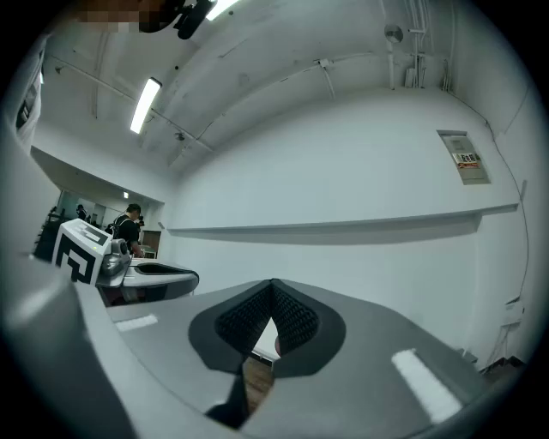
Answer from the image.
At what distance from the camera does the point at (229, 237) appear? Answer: 159.5 cm.
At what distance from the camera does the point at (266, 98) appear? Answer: 137.7 cm.
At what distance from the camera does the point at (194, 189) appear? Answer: 229.0 cm.
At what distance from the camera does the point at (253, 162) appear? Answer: 151.0 cm.
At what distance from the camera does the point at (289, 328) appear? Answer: 7.5 cm.
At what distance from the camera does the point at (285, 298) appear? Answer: 8.5 cm.
